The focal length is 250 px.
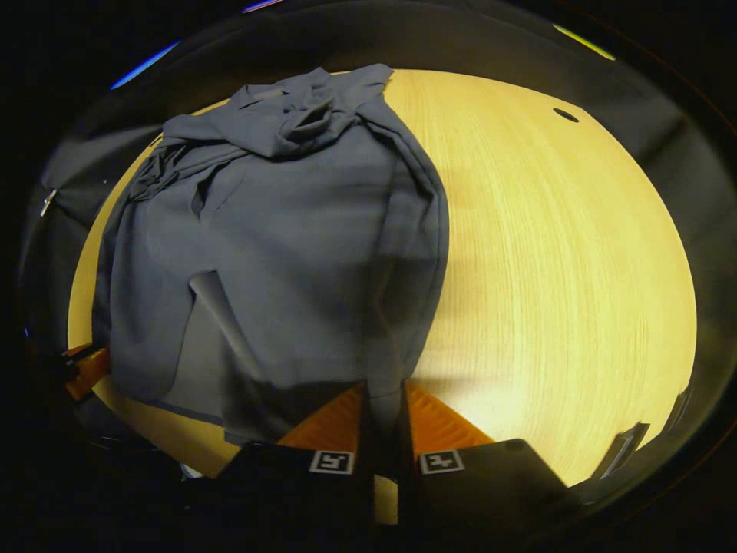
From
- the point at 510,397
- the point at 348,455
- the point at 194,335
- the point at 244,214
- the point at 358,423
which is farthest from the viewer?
the point at 244,214

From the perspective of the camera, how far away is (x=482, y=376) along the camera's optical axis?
0.398 feet

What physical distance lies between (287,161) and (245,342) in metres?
0.171

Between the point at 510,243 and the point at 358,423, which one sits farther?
the point at 510,243

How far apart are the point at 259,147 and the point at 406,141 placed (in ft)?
0.444

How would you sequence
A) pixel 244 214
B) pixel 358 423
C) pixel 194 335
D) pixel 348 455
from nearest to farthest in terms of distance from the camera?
pixel 348 455, pixel 358 423, pixel 194 335, pixel 244 214

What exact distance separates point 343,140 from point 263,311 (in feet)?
0.577

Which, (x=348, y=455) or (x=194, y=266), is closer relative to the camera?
(x=348, y=455)

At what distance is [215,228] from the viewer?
17.2 cm

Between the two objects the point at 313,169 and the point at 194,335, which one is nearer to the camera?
the point at 194,335

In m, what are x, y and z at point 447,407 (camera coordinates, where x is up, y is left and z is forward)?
(-0.074, -0.038, 0.102)

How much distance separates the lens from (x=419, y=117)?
9.07 inches

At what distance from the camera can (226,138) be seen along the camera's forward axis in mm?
205

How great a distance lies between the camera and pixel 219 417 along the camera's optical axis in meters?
0.124

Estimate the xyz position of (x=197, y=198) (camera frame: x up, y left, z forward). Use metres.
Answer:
(0.086, 0.165, 0.185)

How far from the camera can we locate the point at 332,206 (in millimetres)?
167

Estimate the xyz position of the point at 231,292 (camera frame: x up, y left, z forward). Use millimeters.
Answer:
(-12, 95, 152)

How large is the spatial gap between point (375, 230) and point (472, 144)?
0.528 ft

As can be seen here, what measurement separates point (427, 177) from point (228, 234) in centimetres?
15.8

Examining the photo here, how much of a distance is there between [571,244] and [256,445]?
9.61 inches

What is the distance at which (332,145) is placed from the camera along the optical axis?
191 millimetres

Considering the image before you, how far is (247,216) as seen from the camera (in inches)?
6.82

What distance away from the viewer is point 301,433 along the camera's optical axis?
8.4 cm
